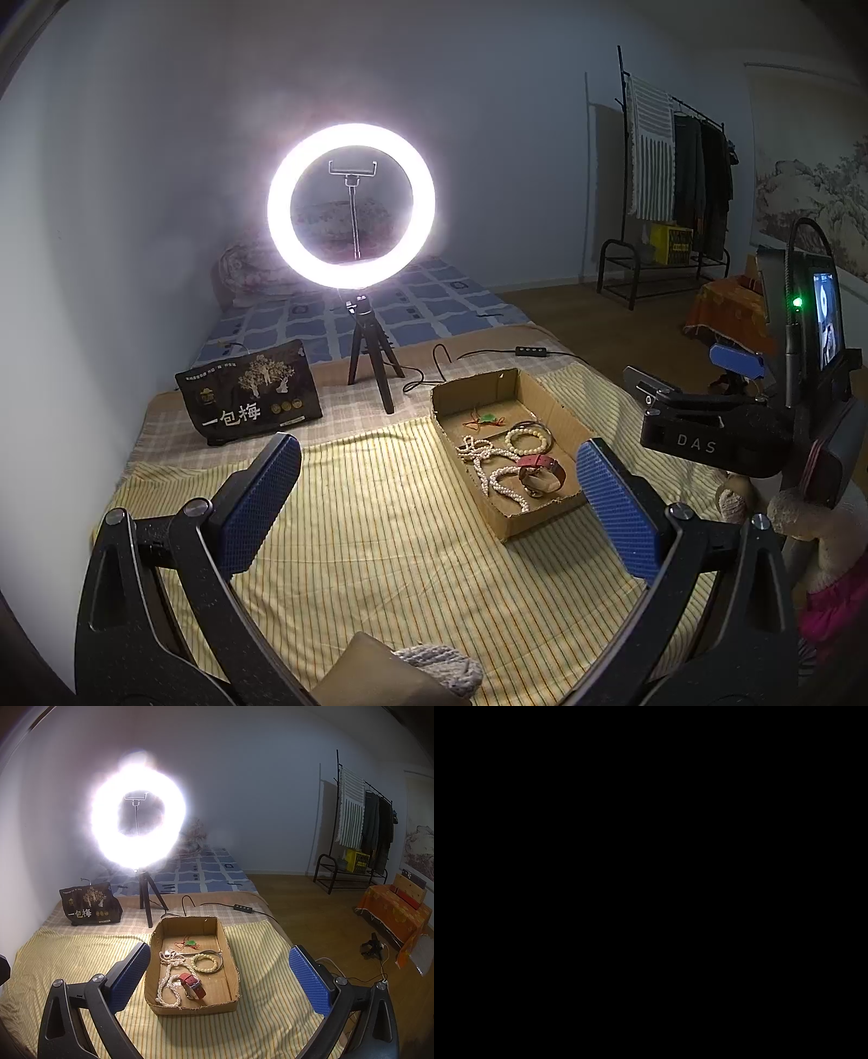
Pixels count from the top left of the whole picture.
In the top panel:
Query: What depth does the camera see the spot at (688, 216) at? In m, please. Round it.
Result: 1.8
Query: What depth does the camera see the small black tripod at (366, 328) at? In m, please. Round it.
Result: 0.6
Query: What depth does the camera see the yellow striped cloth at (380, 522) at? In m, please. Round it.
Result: 0.4
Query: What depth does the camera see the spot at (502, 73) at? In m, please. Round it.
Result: 1.5
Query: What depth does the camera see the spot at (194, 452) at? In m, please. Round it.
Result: 0.5
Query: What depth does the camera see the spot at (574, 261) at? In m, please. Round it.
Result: 2.2
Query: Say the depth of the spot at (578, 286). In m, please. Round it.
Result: 2.2
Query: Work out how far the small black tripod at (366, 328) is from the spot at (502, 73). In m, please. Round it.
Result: 1.9
